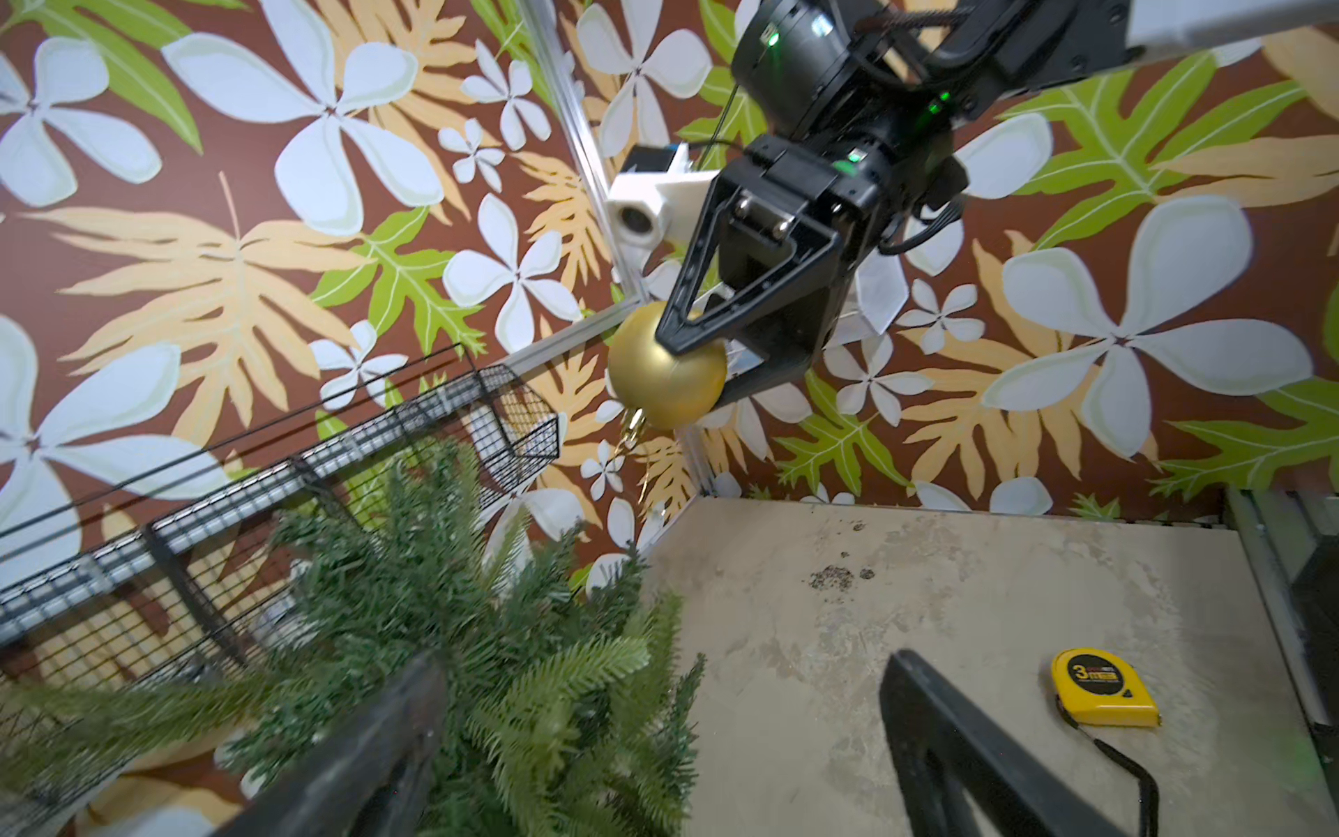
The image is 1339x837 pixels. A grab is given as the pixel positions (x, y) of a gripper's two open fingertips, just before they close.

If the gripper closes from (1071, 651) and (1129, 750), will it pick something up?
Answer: Yes

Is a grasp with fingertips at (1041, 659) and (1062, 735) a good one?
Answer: No

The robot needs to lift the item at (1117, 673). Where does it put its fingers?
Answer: [[1038, 684], [1173, 713]]

